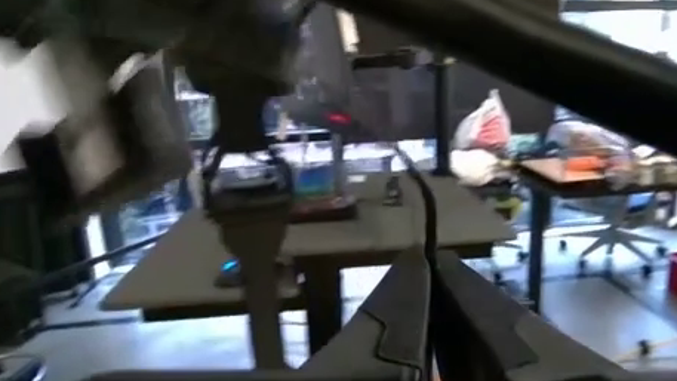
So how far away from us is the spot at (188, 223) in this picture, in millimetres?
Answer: 1311 millimetres
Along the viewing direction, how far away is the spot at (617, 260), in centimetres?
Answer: 303.5 centimetres
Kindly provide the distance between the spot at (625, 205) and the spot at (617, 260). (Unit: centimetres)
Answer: 39.7 centimetres
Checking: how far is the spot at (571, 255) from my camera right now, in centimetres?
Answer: 317.0 centimetres
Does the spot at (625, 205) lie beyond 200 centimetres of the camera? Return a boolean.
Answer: true
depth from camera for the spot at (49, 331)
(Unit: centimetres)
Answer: 270.1 centimetres
